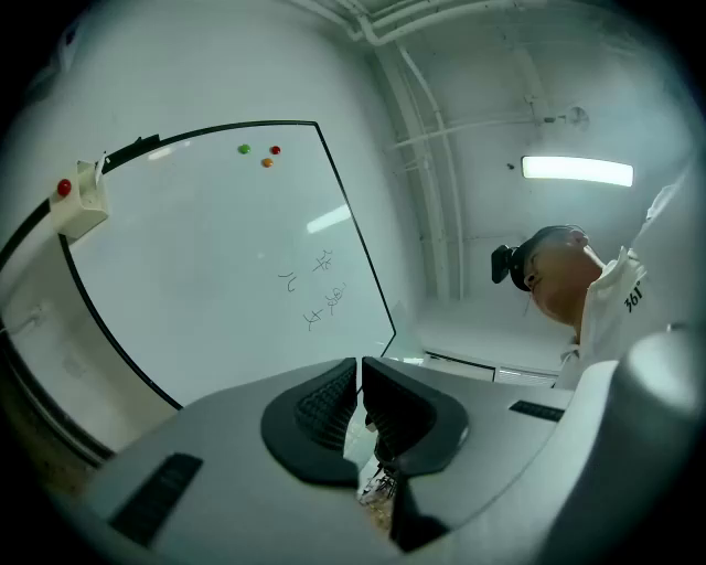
nearest pick (pixel (x=451, y=279), pixel (x=479, y=241)): Pixel (x=479, y=241).
sensor-to-pixel (x=217, y=365) distance: 0.32 metres.
est. distance pixel (x=301, y=278) to pixel (x=430, y=180): 1.60 metres.
pixel (x=430, y=180) distance from viewpoint: 1.40 metres.
